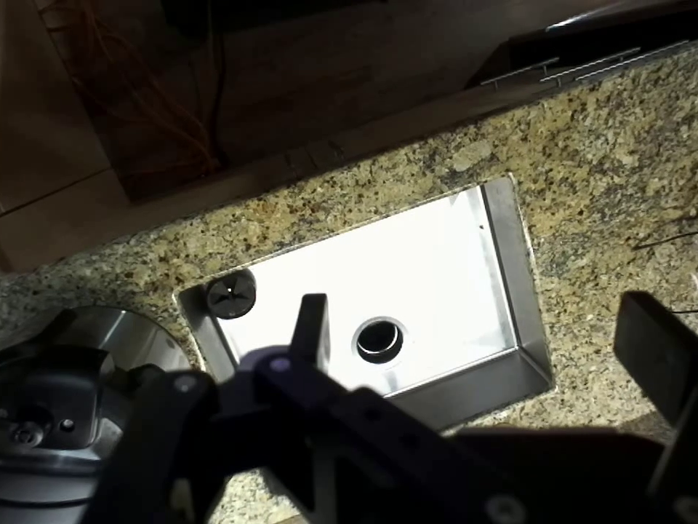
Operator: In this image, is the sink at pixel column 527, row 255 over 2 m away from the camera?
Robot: nope
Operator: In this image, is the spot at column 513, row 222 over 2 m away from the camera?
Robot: nope
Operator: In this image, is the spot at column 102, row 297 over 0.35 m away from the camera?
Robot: yep
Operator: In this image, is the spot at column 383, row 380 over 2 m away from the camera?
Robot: nope
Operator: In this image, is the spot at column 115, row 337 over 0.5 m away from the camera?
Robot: yep
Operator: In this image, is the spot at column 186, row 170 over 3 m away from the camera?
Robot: nope
